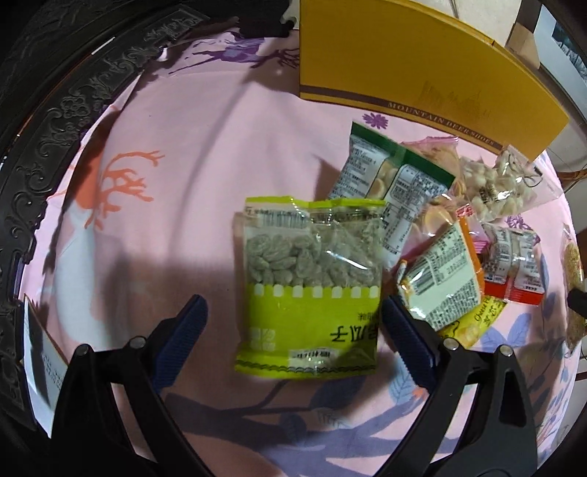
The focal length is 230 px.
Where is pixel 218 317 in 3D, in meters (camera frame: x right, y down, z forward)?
(-0.045, 0.051, 0.125)

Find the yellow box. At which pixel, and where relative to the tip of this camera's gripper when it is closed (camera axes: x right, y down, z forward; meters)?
(422, 66), offset (0.112, -0.179, 0.000)

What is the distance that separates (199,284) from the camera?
133mm

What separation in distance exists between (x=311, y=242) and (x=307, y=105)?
15.3 centimetres

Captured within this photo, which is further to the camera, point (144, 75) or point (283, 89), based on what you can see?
point (144, 75)

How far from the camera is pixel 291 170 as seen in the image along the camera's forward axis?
0.166 m

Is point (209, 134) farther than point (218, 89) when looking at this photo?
No

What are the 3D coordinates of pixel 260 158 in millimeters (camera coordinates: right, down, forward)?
(-26, -59, 170)

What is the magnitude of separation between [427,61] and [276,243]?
195mm

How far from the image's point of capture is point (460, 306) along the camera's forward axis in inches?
3.94

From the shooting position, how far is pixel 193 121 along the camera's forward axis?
19.4cm

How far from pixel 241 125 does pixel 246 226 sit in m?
0.115

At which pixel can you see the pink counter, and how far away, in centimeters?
(182, 166), 17.0 centimeters

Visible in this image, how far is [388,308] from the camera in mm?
100

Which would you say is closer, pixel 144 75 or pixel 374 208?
pixel 374 208

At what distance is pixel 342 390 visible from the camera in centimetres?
10.7

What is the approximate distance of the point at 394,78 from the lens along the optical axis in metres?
0.153

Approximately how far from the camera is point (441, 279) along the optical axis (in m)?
0.102

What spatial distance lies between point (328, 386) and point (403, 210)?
109 mm
